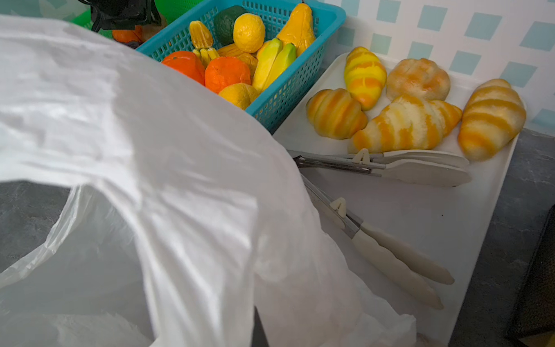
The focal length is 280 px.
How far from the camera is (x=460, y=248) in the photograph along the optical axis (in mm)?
322

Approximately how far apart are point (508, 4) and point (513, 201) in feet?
0.727

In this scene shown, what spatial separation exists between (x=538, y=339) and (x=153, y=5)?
2.198ft

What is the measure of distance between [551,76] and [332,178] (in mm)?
300

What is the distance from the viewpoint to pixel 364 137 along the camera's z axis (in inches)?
15.11

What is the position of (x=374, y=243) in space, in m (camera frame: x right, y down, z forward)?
(0.096, 0.067, 0.298)

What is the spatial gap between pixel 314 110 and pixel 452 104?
198mm

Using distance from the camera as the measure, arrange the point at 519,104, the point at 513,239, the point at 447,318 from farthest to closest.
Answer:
1. the point at 519,104
2. the point at 513,239
3. the point at 447,318

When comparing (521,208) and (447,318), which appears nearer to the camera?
(447,318)

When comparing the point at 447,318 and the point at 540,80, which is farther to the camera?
the point at 540,80

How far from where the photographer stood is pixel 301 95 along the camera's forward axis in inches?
18.33

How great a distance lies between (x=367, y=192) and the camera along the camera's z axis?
0.364 meters

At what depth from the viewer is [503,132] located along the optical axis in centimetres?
36.8

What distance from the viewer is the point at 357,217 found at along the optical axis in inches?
12.71

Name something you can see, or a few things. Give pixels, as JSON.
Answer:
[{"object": "white plastic bag", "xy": [110, 113]}]

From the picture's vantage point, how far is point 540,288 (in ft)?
0.911

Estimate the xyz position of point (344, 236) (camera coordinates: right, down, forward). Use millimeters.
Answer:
(74, 68, 332)

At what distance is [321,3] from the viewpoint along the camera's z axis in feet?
1.439
